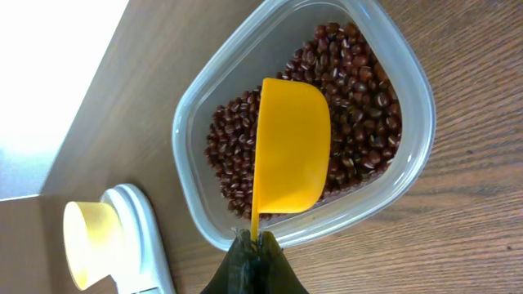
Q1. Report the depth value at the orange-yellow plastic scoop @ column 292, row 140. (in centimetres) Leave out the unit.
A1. 10.1

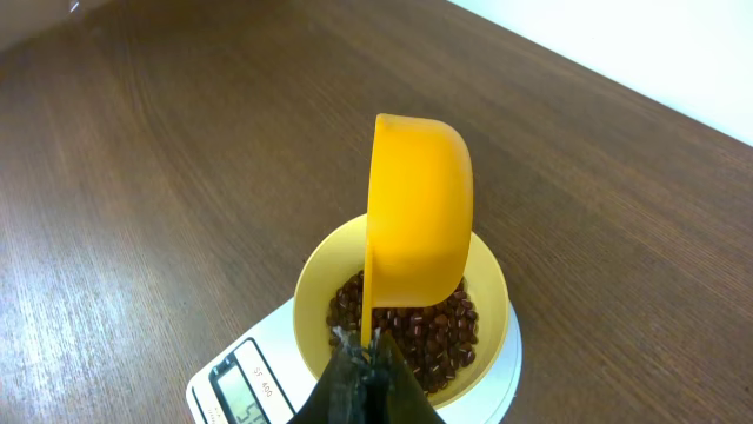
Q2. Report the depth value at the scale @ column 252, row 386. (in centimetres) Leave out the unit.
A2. 26.0

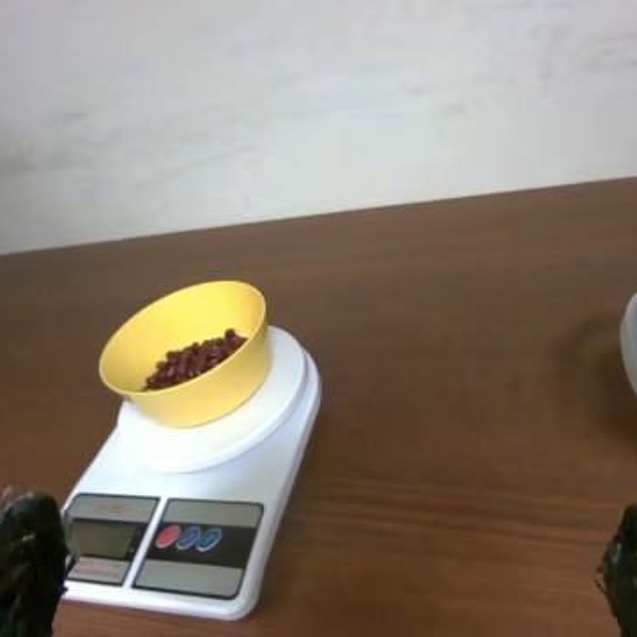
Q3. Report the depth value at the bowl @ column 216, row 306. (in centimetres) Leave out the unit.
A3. 44.2

